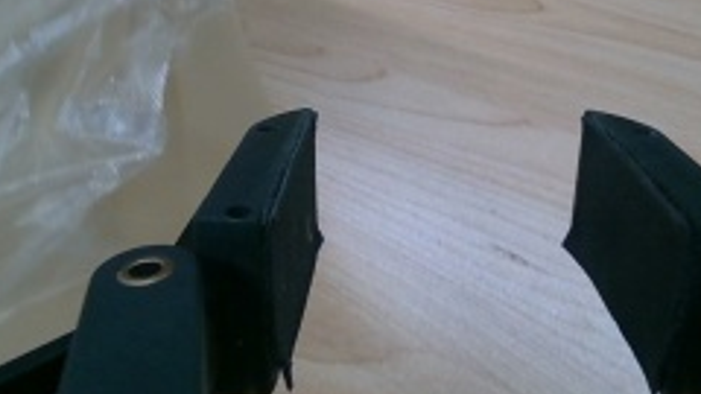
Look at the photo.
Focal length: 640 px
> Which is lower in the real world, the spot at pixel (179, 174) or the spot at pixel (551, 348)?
The spot at pixel (551, 348).
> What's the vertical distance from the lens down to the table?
201 mm.
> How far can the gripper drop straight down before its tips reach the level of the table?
109 mm.
